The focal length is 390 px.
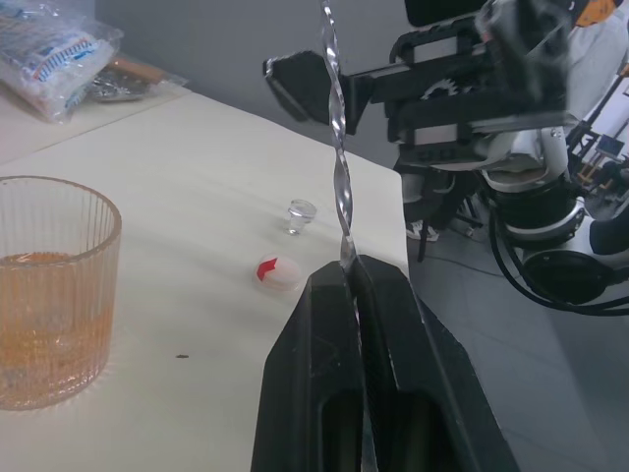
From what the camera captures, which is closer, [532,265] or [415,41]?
[415,41]

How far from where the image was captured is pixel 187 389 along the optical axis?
0.223 m

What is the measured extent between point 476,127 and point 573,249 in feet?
0.630

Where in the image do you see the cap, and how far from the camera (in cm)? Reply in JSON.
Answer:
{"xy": [277, 272], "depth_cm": 32.5}

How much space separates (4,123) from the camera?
39.3 cm

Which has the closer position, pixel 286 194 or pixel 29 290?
pixel 29 290

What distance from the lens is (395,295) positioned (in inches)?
2.80

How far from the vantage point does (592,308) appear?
0.297 meters

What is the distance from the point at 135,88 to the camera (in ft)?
1.758

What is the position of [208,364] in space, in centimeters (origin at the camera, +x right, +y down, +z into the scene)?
(-6.8, 8.1, 24.2)

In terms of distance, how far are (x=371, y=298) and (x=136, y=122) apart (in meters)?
0.516

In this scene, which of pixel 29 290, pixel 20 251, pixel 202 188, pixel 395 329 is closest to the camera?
pixel 395 329

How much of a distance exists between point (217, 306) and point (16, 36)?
0.409m

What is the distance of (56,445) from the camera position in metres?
0.179

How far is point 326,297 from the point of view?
0.072m

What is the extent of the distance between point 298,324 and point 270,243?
308 mm

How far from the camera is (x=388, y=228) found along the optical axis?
0.484 m

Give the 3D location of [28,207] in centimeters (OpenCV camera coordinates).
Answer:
(-14.6, -1.3, 19.3)

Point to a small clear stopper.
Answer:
(302, 212)
